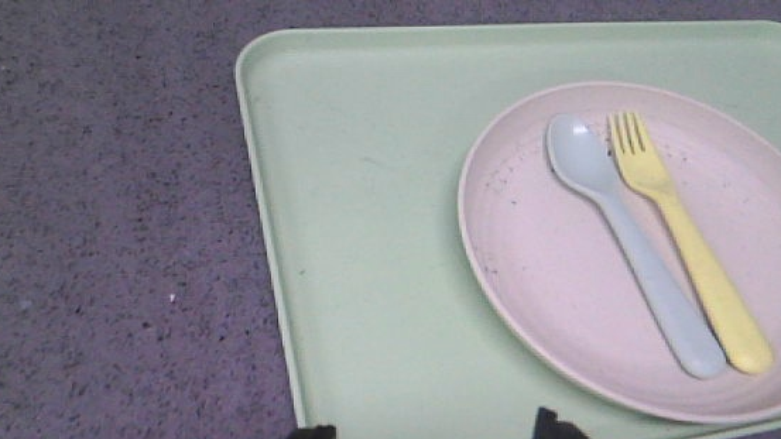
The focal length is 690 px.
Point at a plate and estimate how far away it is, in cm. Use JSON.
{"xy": [547, 260], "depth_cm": 34.3}
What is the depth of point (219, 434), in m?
0.275
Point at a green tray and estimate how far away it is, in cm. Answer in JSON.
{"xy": [365, 119], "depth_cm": 37.1}
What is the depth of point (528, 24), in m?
0.420
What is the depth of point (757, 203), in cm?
37.7
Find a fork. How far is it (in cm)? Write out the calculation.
Pixel: (640, 165)
Edge pixels: (613, 114), (759, 372)
Apparent size = sqrt((759 - 613)^2 + (372 - 114)^2) = 296 px
Real size: about 16.1 cm
Distance = focal length * real size / apparent size = 690 * 16.1 / 296 = 37.5 cm
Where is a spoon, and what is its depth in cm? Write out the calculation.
Pixel: (583, 168)
Edge pixels: (554, 119), (720, 373)
Apparent size = sqrt((720 - 554)^2 + (373 - 119)^2) = 303 px
Real size: about 15.7 cm
Distance = focal length * real size / apparent size = 690 * 15.7 / 303 = 35.8 cm
